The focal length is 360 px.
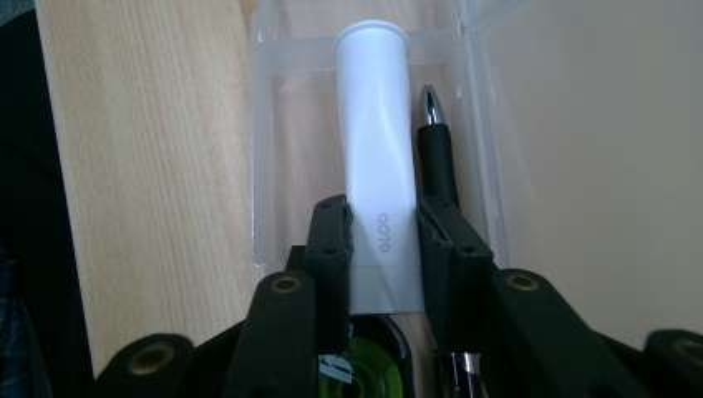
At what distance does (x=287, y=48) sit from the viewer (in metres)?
0.142

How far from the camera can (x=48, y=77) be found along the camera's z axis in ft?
0.471

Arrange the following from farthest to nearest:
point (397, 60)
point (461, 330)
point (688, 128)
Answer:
point (688, 128) > point (397, 60) > point (461, 330)

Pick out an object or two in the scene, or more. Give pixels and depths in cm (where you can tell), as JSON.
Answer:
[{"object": "clear plastic case", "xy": [264, 166]}, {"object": "white glue stick", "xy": [377, 141], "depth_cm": 10.2}]

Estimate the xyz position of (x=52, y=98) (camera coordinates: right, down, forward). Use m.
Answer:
(-0.118, -0.040, 0.142)

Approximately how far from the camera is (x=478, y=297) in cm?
7.6

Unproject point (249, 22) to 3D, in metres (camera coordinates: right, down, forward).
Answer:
(-0.041, -0.072, 0.145)

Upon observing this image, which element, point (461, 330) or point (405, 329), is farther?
point (405, 329)

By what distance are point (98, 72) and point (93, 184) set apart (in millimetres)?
47

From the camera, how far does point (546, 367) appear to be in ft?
0.167

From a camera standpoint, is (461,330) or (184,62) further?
(184,62)

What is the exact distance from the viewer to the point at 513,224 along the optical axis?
0.127 m

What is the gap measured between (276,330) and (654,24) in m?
0.177

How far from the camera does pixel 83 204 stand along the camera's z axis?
0.134 metres

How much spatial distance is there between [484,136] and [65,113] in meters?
0.163

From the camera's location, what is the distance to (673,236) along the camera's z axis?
4.89 inches

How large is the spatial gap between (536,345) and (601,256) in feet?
0.297

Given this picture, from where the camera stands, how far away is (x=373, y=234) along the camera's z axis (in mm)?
96
